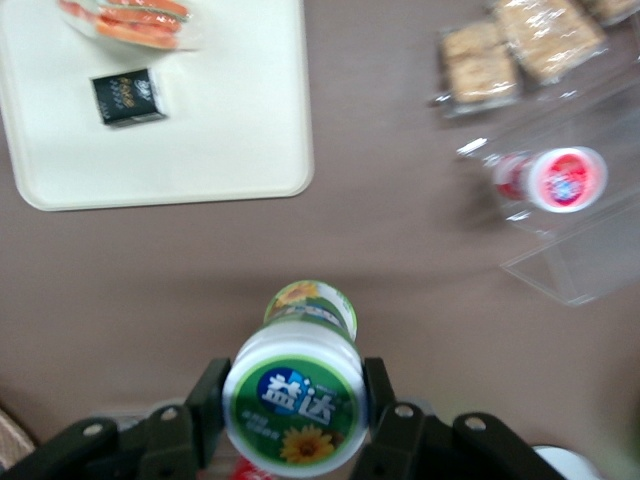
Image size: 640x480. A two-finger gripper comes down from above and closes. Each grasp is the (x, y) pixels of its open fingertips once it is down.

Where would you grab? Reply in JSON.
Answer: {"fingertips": [[108, 71], [141, 130]]}

